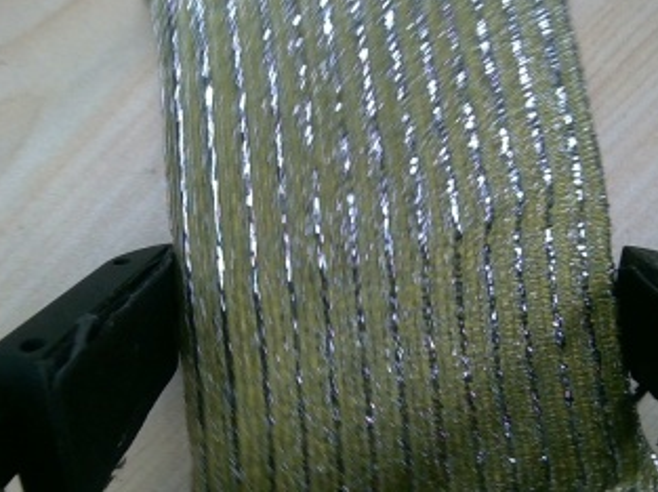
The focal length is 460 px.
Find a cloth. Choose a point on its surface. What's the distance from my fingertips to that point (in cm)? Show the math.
Where the fingertips would meet: pixel (394, 270), depth ≈ 11.4 cm
Cloth: pixel (402, 360), depth ≈ 8.2 cm
Forward = object depth - fingertip depth = 8.2 - 11.4 = -3.2 cm
Right of the fingertips ≈ -0.1 cm
Down from the fingertips ≈ 1.4 cm
Distance = √(forward² + right² + down²) = √((-3.2)² + (-0.1)² + 1.4²) = 3.5 cm
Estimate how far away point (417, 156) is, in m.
0.087
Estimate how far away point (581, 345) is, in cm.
8.2
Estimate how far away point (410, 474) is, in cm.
8.1
